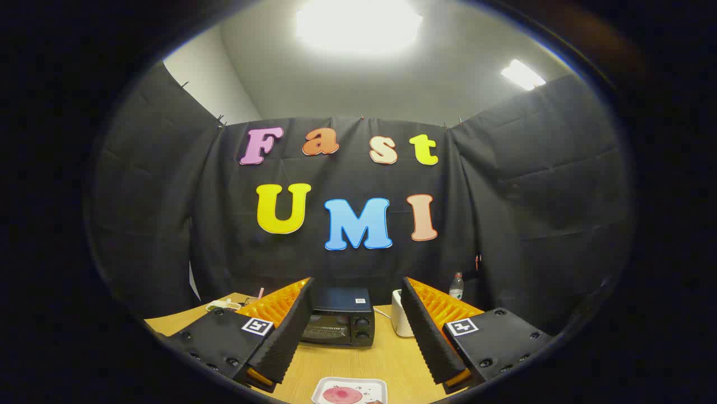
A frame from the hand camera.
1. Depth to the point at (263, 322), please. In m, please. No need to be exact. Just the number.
0.07
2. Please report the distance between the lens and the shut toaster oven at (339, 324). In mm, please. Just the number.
406
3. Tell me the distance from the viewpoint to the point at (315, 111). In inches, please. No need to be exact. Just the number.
92
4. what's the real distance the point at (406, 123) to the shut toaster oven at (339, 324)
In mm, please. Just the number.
1390
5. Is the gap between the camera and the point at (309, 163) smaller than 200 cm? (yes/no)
Yes
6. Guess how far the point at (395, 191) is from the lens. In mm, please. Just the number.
1042
